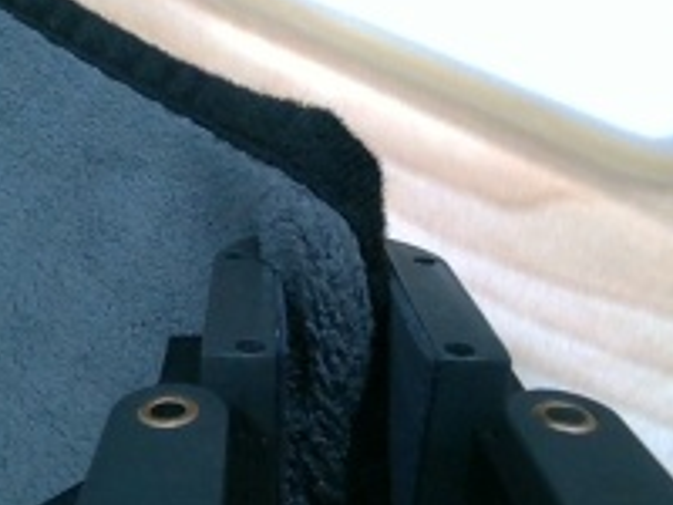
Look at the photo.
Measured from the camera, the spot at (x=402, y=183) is 0.167 m away.
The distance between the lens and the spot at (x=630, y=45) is 0.178 m.
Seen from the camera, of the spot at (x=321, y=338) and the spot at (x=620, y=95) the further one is the spot at (x=620, y=95).
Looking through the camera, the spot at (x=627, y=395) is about 0.137 m away.
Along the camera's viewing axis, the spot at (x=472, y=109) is 0.179 m out.
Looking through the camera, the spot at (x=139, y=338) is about 0.111 m away.
